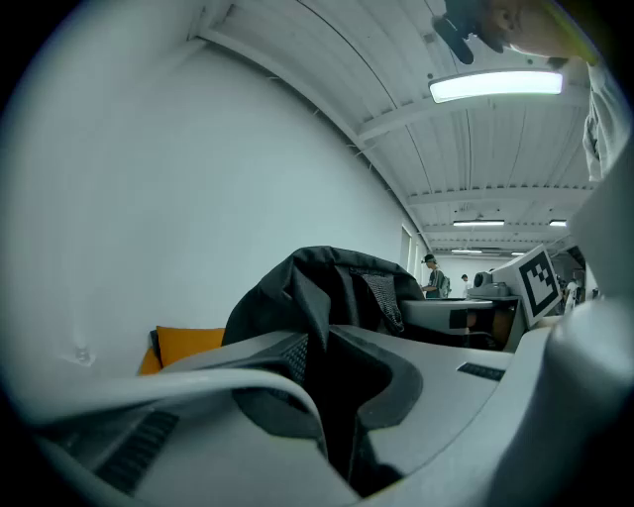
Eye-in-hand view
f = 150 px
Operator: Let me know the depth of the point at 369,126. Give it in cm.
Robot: 133.4 centimetres.
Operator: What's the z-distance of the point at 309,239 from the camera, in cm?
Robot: 124.6 centimetres.
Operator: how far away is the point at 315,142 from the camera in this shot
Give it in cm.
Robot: 124.9 centimetres.
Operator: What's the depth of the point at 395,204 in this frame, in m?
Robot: 2.703 metres.
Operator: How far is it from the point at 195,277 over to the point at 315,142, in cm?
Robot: 148.5 centimetres.
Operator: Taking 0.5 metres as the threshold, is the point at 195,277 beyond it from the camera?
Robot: Yes.
